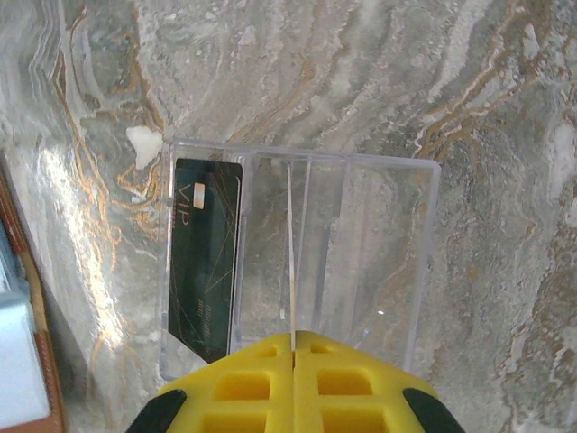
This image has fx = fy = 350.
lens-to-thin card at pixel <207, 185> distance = 15 cm
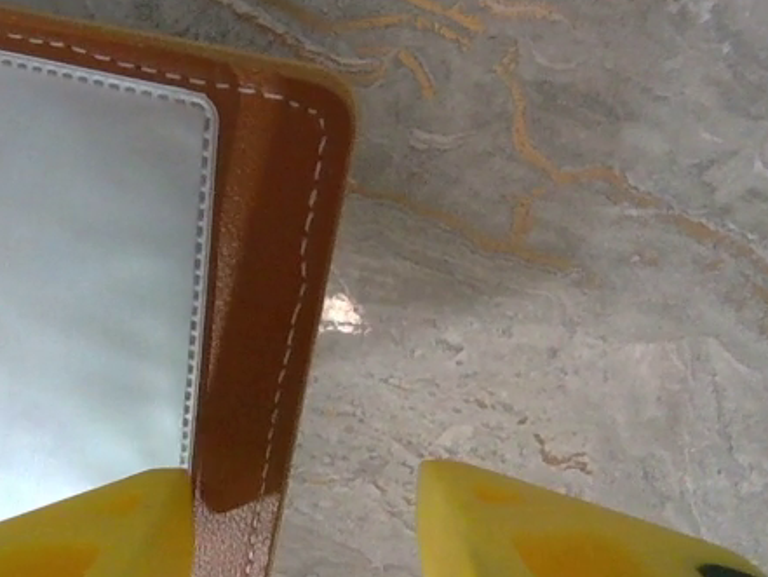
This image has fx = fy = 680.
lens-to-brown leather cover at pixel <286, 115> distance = 7 cm
